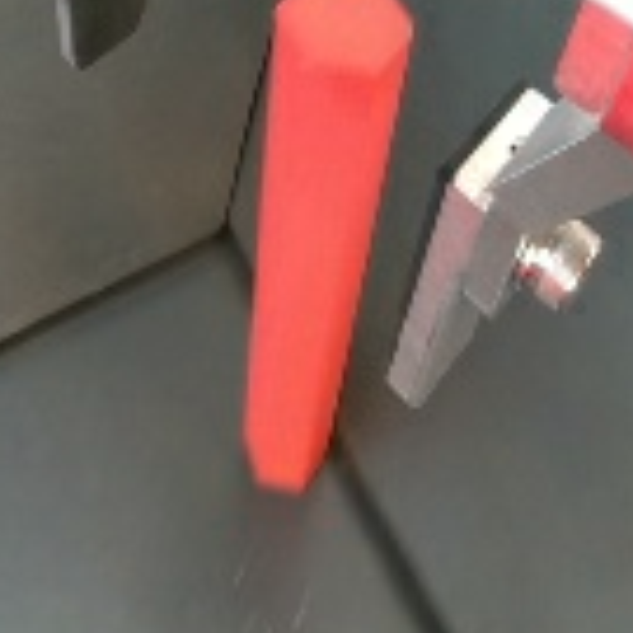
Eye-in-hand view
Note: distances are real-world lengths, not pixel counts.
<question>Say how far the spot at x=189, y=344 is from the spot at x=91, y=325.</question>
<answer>4.4 centimeters</answer>
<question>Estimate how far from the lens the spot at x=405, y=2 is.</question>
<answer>30.2 centimeters</answer>
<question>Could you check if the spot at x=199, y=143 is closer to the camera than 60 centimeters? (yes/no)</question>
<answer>yes</answer>
